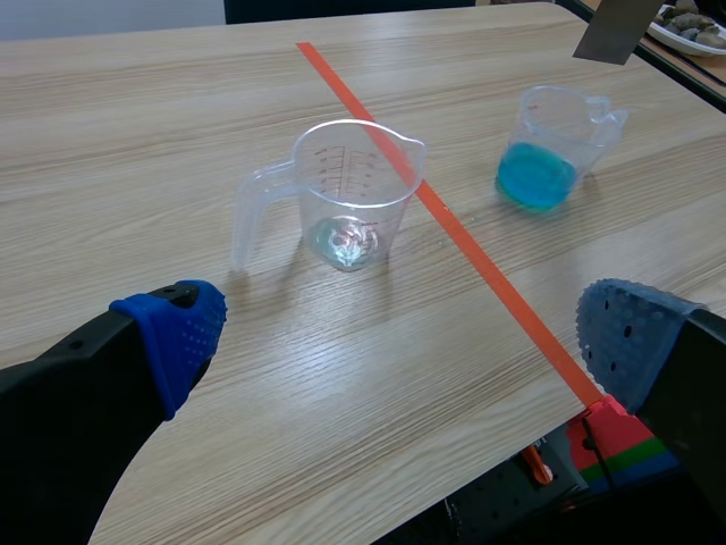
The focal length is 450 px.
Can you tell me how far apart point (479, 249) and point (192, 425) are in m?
0.274

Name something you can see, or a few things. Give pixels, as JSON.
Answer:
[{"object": "clear measuring cup", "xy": [357, 193]}]

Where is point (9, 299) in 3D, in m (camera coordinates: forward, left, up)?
(0.311, 0.251, -0.012)

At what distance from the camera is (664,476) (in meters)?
0.275

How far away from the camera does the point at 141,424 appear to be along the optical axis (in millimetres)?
84

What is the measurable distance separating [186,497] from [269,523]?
1.98 inches

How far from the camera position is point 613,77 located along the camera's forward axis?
26.27 inches

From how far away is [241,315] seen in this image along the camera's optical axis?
330mm

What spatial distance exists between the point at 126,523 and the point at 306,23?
2.063 feet

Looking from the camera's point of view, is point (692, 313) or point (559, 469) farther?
point (559, 469)

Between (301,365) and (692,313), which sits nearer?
(692,313)

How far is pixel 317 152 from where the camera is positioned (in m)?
0.347

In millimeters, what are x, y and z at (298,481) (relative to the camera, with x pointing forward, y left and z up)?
(269, 41, -122)

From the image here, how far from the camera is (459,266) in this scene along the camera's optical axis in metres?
0.390

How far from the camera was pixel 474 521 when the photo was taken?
0.464 m

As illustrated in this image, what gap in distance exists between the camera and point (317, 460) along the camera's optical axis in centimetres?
27.8

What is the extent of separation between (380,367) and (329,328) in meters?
0.048

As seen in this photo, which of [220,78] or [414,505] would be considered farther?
[220,78]
